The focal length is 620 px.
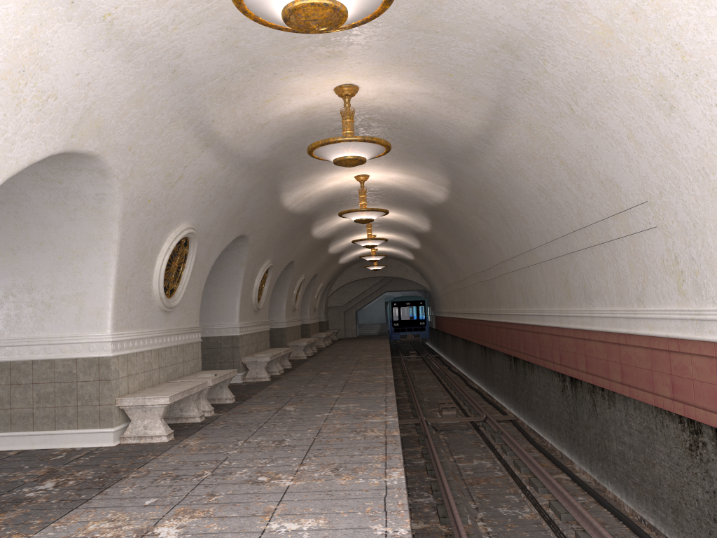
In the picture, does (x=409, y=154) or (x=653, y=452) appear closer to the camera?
(x=653, y=452)

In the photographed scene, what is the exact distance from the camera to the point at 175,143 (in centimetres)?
673

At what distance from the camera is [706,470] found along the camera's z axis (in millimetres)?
5251

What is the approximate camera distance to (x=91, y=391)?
22.5ft

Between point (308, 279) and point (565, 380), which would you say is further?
point (308, 279)

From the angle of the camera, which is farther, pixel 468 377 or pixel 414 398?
pixel 468 377

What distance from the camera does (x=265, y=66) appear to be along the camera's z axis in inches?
251

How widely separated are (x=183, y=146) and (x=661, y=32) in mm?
4885

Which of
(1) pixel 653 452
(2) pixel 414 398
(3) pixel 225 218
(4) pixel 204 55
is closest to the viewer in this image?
(4) pixel 204 55

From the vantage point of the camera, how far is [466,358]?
20865mm

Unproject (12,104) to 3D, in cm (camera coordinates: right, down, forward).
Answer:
(-239, -114, 429)

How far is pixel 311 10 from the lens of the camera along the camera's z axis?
3.62m

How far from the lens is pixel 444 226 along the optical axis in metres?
15.3

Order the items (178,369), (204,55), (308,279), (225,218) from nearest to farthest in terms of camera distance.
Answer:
(204,55), (178,369), (225,218), (308,279)

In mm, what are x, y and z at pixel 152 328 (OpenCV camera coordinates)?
(-2692, 773, 8108)

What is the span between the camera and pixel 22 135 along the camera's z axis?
4563mm

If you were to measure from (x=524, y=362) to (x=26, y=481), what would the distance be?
29.7 feet

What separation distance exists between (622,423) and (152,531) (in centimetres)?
536

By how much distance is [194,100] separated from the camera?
6265mm

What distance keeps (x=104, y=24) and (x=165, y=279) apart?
198 inches

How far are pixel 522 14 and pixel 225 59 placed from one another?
8.97 ft

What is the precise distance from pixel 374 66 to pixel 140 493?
15.8ft

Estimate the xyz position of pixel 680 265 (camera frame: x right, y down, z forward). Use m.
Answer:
(2.71, -0.03, 5.21)
